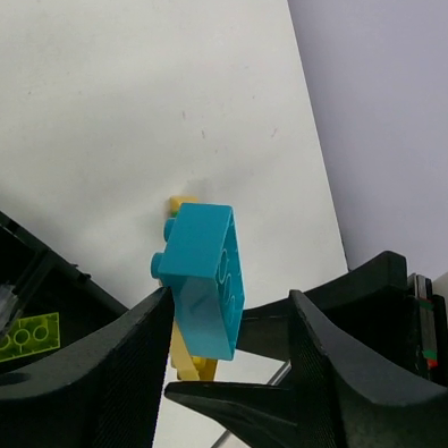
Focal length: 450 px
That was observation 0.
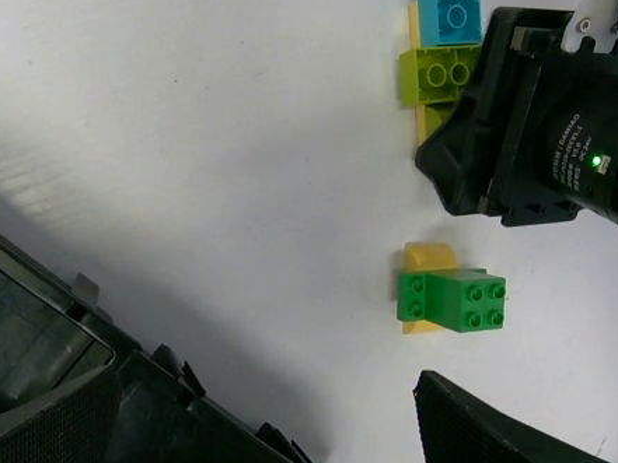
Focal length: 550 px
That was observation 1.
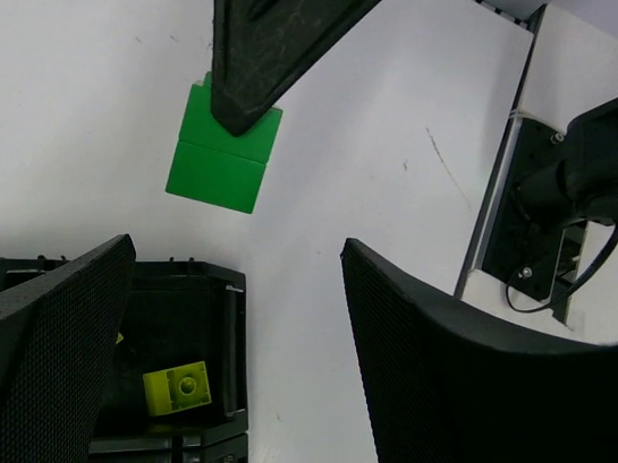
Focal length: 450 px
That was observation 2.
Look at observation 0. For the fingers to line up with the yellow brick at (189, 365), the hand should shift 18 mm to the left.
